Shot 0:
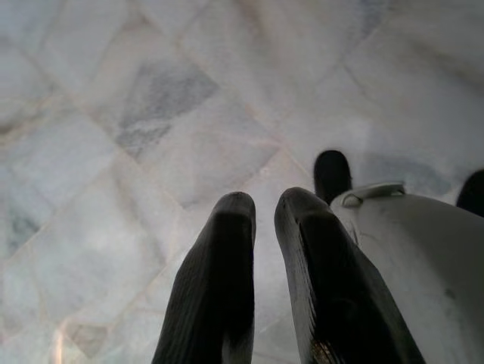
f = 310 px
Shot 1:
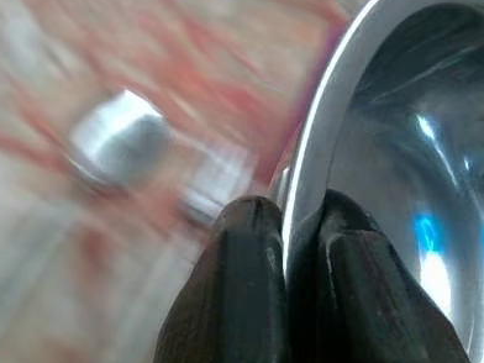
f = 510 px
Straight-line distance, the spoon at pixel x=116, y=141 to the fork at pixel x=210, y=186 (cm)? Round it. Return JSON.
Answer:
{"value_cm": 5}
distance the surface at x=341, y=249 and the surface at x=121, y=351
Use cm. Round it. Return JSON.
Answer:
{"value_cm": 13}
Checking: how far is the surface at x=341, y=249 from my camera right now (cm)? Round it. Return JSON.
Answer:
{"value_cm": 7}
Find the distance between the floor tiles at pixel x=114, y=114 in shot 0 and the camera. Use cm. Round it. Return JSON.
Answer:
{"value_cm": 69}
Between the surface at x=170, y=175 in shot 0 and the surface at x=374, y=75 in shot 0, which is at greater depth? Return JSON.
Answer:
{"value": "surface at x=170, y=175 in shot 0"}
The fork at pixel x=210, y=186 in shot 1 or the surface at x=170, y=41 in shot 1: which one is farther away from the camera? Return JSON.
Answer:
{"value": "surface at x=170, y=41 in shot 1"}
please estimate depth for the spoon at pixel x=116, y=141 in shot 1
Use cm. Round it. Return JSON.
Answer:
{"value_cm": 22}
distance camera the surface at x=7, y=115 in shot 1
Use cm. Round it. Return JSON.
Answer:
{"value_cm": 23}
